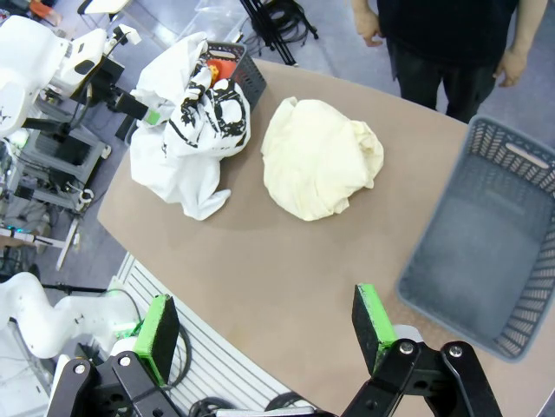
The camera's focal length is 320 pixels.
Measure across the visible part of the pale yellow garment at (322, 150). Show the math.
Physical size: about 20.5 cm
Edge pixels: (292, 213), (341, 114)
Size in the image = sqrt((341 - 292)^2 + (213 - 114)^2) = 110 px
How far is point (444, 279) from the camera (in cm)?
47.2
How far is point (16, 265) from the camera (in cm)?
269.6
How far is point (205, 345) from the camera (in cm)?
78.0
